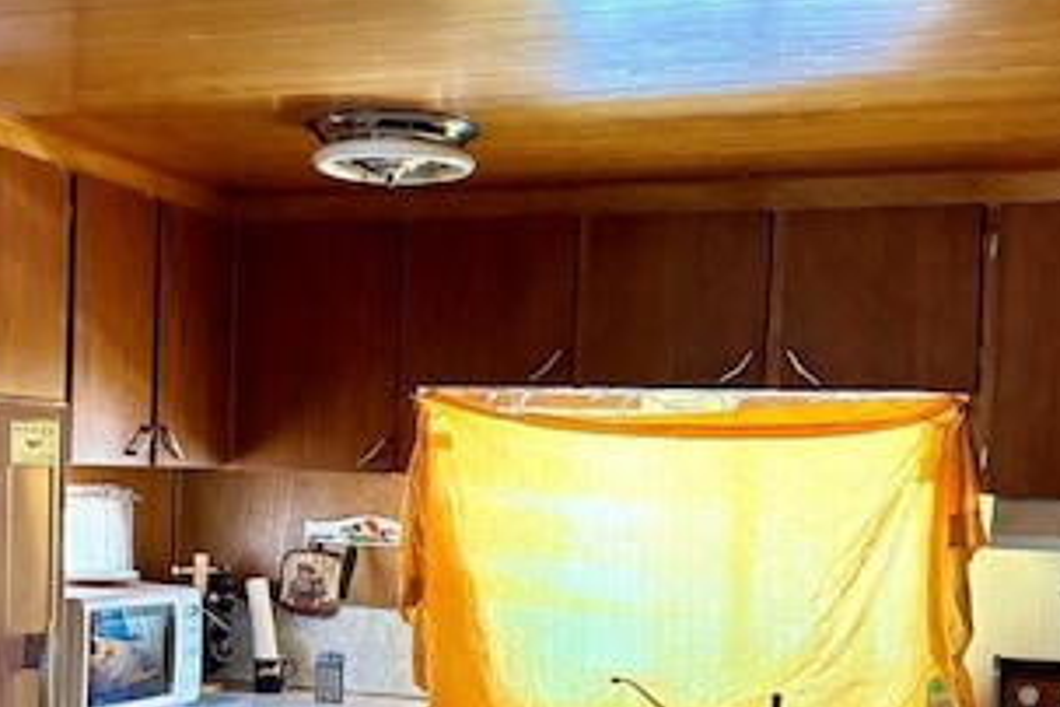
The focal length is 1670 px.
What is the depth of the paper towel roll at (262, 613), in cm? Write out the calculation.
Opposite edges: (258, 576), (266, 661)
True span: about 21.1 cm
Span in the image = sqrt((266 - 258)^2 + (661 - 576)^2) = 85 px
Depth = focal length * true span / span in the image = 1670 * 21.1 / 85 = 414.6 cm
